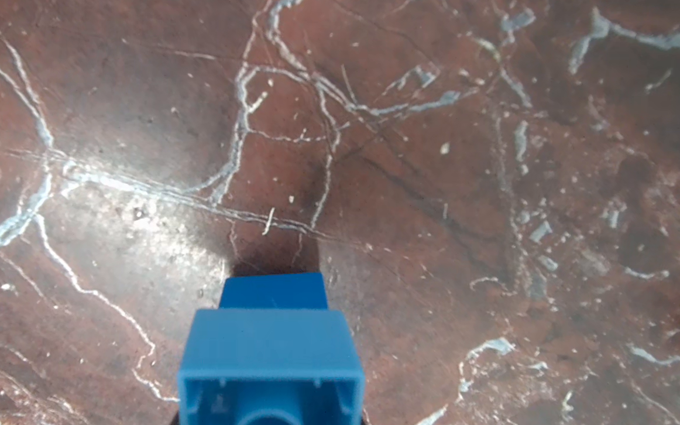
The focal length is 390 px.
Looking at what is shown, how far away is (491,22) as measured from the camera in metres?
0.119

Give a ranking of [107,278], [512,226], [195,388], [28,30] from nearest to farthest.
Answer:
[195,388] → [28,30] → [107,278] → [512,226]

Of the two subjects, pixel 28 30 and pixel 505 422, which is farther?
pixel 505 422

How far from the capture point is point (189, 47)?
0.104 metres

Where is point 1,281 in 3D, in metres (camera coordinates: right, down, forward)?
(-0.114, 0.022, 0.115)

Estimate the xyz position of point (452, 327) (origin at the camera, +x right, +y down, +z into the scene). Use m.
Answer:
(0.038, 0.038, 0.154)

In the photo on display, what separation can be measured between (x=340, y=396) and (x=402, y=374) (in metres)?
0.088

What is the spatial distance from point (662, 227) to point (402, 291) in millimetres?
87

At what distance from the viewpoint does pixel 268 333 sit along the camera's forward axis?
0.251 feet

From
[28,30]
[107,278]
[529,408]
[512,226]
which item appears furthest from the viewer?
[529,408]

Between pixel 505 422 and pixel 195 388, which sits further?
pixel 505 422

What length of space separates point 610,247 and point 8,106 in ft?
0.645

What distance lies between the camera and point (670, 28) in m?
0.130

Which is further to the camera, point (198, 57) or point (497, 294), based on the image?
point (497, 294)

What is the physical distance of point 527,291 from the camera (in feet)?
0.505

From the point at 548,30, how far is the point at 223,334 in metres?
0.117

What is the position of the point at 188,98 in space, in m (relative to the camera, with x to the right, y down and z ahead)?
(-0.045, -0.031, 0.108)

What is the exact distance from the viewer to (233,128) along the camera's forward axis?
11.4 centimetres

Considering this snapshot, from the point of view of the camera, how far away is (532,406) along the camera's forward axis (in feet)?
0.571

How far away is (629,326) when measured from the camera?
0.548 ft

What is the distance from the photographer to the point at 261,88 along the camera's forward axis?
0.112m

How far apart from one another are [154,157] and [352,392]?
84 mm

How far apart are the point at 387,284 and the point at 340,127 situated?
5.4 centimetres
